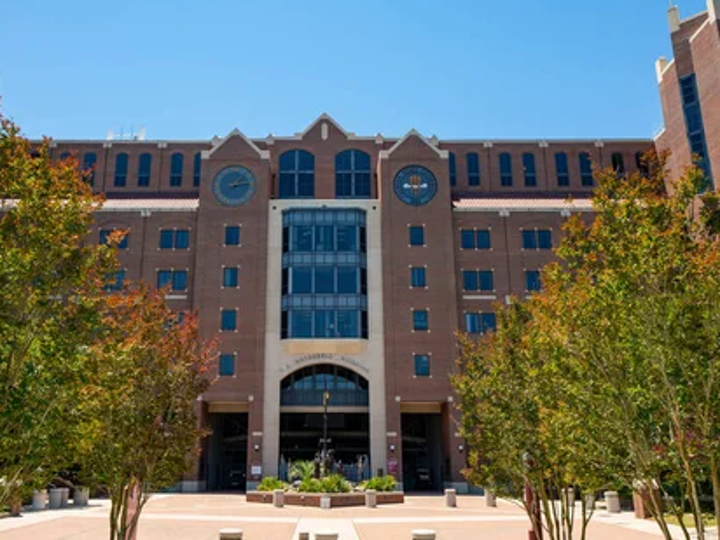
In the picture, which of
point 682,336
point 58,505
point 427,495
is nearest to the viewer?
point 682,336

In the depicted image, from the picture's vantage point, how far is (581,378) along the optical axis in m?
9.77

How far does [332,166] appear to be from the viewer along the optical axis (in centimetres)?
5736

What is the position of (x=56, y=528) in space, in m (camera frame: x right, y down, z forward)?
(-11.29, 9.63, 23.25)

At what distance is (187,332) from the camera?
16303mm

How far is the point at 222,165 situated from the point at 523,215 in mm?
25720

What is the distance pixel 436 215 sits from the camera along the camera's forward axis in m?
53.9

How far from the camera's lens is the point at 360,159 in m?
57.9

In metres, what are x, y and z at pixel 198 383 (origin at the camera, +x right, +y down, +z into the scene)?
(-4.11, 2.88, 16.09)

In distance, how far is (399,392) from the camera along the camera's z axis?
49.5 m

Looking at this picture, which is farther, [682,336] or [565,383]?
[565,383]

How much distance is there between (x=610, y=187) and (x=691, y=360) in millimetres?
2861

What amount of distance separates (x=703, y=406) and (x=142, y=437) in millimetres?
10878

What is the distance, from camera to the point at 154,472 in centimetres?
1450

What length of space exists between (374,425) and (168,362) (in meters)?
35.6

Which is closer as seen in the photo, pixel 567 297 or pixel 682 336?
pixel 682 336

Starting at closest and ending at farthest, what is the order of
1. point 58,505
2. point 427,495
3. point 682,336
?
point 682,336, point 58,505, point 427,495

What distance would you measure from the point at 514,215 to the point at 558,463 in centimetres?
4331

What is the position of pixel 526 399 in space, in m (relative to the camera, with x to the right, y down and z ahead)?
(3.57, 2.79, 14.05)

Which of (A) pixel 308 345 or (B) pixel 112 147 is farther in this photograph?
(B) pixel 112 147

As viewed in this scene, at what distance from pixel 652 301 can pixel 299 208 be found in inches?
1824

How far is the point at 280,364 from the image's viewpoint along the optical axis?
49.9 meters

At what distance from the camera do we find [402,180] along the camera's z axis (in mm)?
54842
